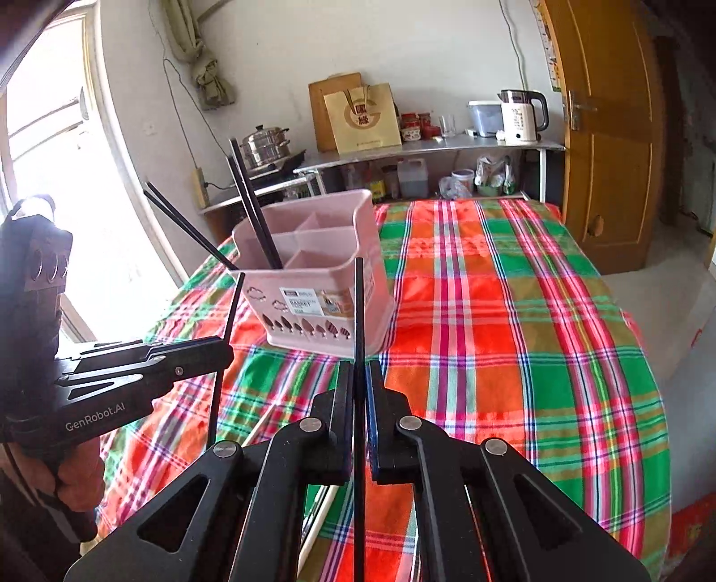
Operator: Determine the distance from the kettle @ (519,117) to the plaid tablecloth @ (515,336).
Robot: 103.1 centimetres
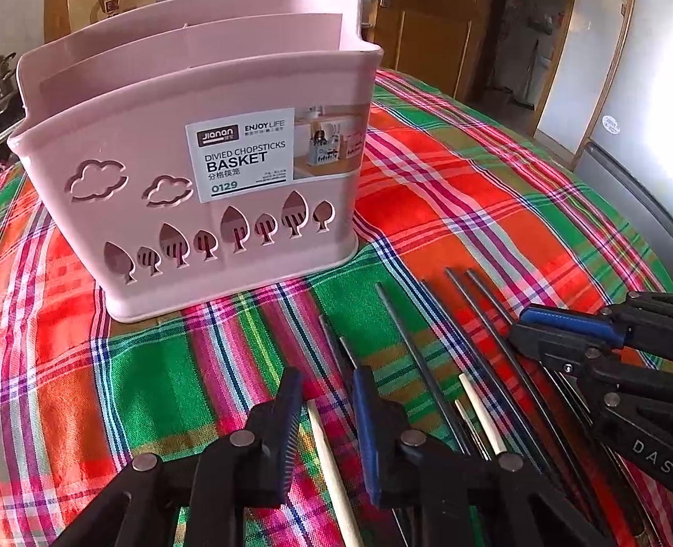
Operator: Determine the distance from the pale wooden chopstick @ (341,493) to the pink basket @ (207,178).
Robot: 11.9 centimetres
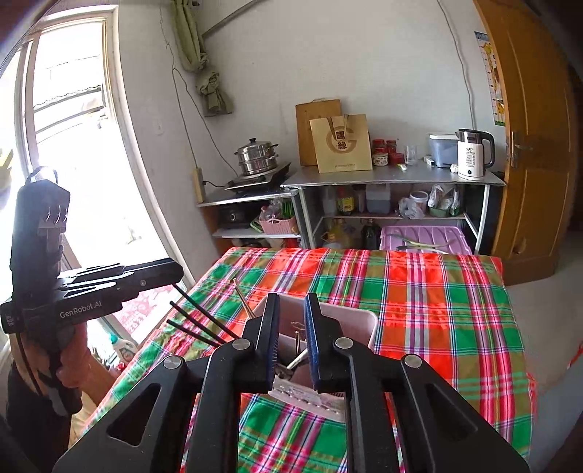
Operator: Determine the distance from the spot at (294,191) to the spot at (447,363).
Robot: 103.9 centimetres
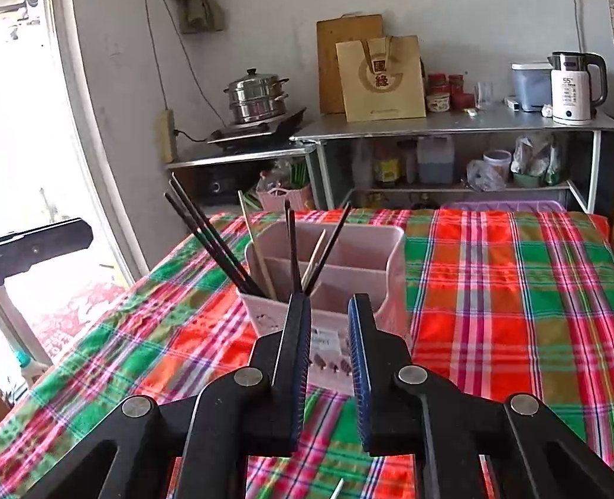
Operator: Determine the distance from the spot at (168,94) to the spot at (286,36).
Robot: 62.2 centimetres
